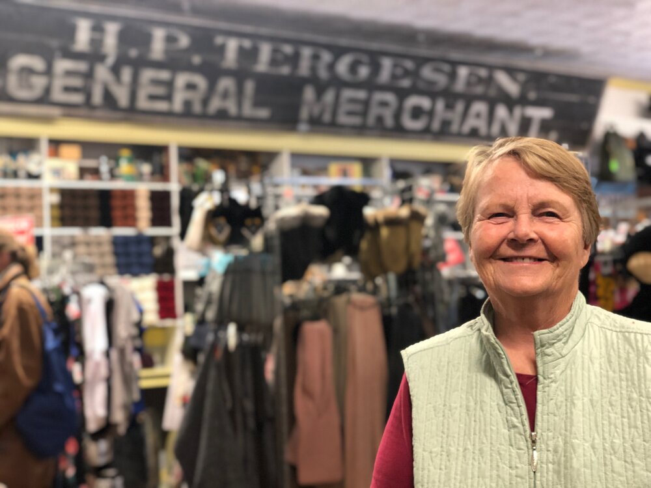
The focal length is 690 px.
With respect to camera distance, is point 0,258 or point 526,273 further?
point 0,258

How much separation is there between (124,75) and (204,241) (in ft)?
6.98

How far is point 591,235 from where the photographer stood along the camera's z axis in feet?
3.82

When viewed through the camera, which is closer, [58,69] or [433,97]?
[58,69]

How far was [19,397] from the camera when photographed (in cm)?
329

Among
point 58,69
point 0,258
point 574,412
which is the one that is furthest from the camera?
point 58,69

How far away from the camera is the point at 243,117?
19.8 ft

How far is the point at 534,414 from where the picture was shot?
113cm

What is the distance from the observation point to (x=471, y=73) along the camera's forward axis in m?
6.58

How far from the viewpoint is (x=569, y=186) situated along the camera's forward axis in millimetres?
1115

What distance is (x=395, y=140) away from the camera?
22.5 ft

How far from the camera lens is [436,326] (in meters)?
3.78

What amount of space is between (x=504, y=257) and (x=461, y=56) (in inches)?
223

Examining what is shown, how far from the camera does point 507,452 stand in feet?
3.68

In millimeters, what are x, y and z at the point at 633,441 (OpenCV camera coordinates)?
(470, 302, 1056)

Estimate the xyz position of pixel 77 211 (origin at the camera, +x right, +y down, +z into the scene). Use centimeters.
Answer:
(-204, -27, 570)

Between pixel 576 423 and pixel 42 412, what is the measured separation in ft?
9.62

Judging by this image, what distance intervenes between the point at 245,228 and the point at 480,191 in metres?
2.90

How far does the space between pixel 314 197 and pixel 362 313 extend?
2.55 feet

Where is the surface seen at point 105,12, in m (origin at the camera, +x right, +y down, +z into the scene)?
(-1.60, -1.69, 5.03)

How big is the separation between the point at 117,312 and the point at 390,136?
330cm

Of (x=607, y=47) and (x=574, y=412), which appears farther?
(x=607, y=47)

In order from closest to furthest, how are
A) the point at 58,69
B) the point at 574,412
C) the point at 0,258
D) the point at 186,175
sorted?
the point at 574,412, the point at 0,258, the point at 58,69, the point at 186,175
